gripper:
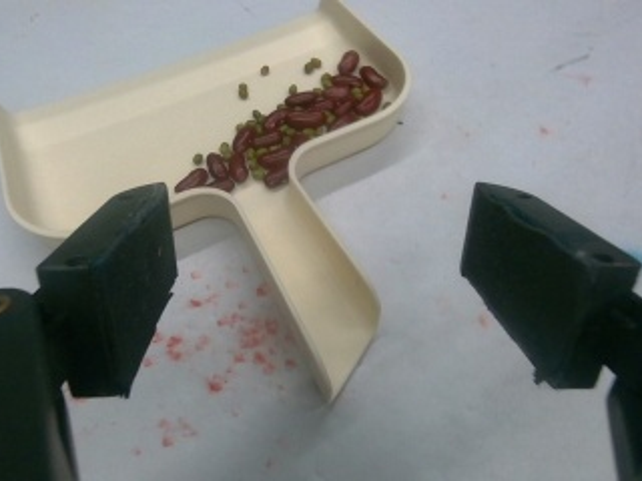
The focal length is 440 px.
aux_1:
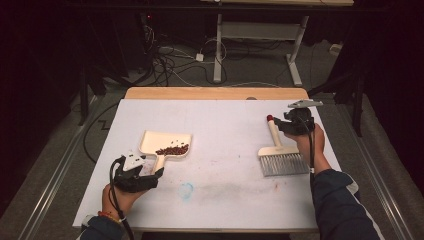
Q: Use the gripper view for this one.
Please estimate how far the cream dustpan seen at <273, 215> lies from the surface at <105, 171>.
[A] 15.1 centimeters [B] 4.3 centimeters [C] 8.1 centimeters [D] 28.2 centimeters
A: C
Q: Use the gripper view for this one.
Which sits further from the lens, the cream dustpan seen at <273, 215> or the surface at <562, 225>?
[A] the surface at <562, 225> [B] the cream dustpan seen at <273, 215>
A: B
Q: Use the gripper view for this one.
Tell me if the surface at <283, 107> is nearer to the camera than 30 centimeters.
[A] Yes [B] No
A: A
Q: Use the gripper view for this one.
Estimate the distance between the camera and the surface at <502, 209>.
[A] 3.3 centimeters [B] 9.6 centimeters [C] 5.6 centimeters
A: B
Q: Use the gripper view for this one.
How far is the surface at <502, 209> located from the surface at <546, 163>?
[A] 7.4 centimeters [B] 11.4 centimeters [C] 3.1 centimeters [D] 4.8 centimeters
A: B
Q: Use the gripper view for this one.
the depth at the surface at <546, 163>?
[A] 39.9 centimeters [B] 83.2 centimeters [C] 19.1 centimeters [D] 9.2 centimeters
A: C
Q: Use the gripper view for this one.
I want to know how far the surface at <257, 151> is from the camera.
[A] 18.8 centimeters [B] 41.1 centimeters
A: A
